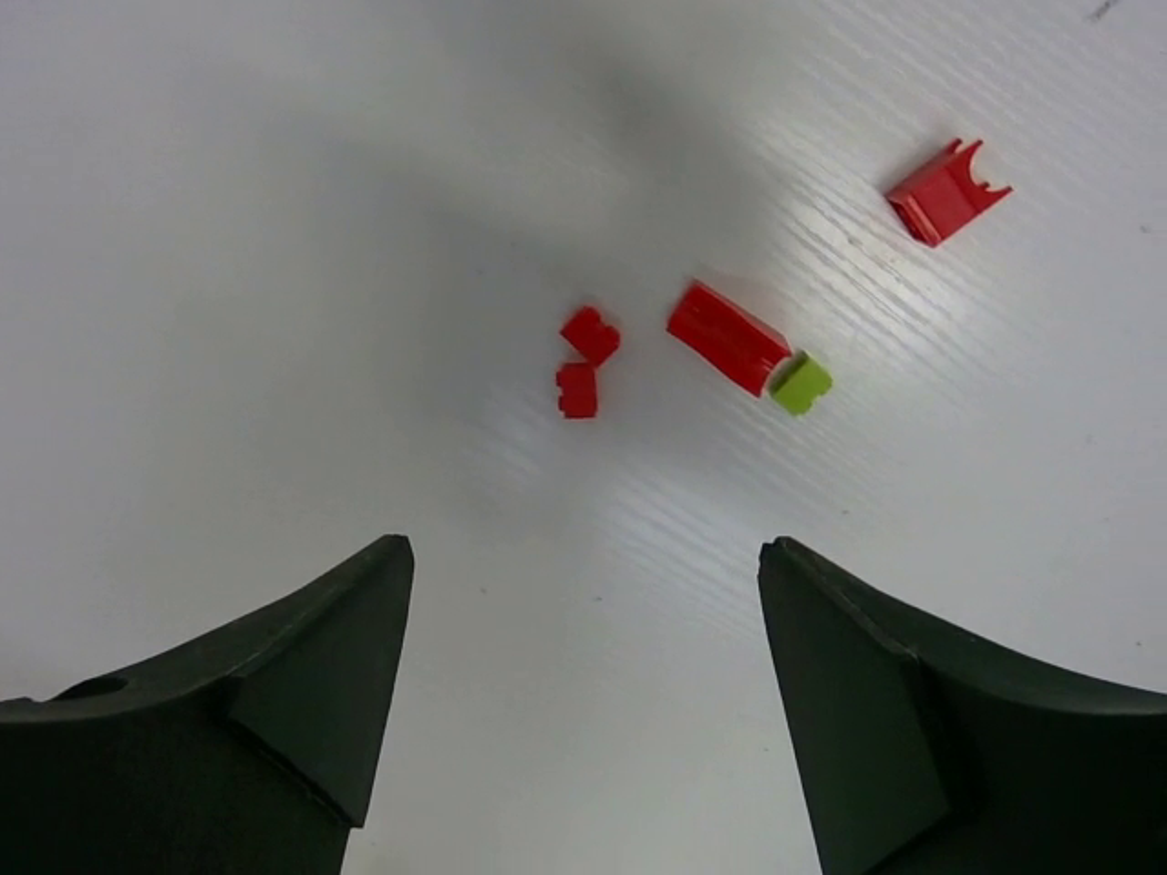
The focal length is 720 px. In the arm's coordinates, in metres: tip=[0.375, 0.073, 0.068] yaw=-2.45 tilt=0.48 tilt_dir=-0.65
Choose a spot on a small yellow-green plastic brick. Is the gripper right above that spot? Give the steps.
Small yellow-green plastic brick: at (805, 378)
Going straight down, the gripper lands at: (617, 413)
Offset right in the image: about 0.056 m
Offset up in the image: about 0.015 m
Image right, in the arm's axes = (cos(yaw), sin(yaw)) = (cos(-2.45), sin(-2.45)) = (-0.770, -0.638)
Image up, in the arm's axes = (-sin(yaw), cos(yaw)) = (0.638, -0.770)
Move = offset right * image right + offset up * image up = 0.056 * (-0.770, -0.638) + 0.015 * (0.638, -0.770) = (-0.034, -0.047) m
Goal = tip + move = (0.375, 0.073) + (-0.034, -0.047) = (0.341, 0.026) m
Distance to move = sqrt((-0.034)^2 + (-0.047)^2) = 0.058 m
Lined up (within 0.02 m)? 0.058 >= 0.02, so no
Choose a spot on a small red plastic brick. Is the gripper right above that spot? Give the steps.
Small red plastic brick: at (938, 199)
Going straight down, the gripper lands at: (617, 413)
Offset right in the image: about 0.083 m
Offset up in the image: about 0.065 m
Image right, in the arm's axes = (cos(yaw), sin(yaw)) = (cos(-2.45), sin(-2.45)) = (-0.770, -0.638)
Image up, in the arm's axes = (-sin(yaw), cos(yaw)) = (0.638, -0.770)
Move = offset right * image right + offset up * image up = 0.083 * (-0.770, -0.638) + 0.065 * (0.638, -0.770) = (-0.022, -0.103) m
Goal = tip + move = (0.375, 0.073) + (-0.022, -0.103) = (0.353, -0.030) m
Distance to move = sqrt((-0.022)^2 + (-0.103)^2) = 0.105 m
Lined up (within 0.02 m)? 0.105 >= 0.02, so no
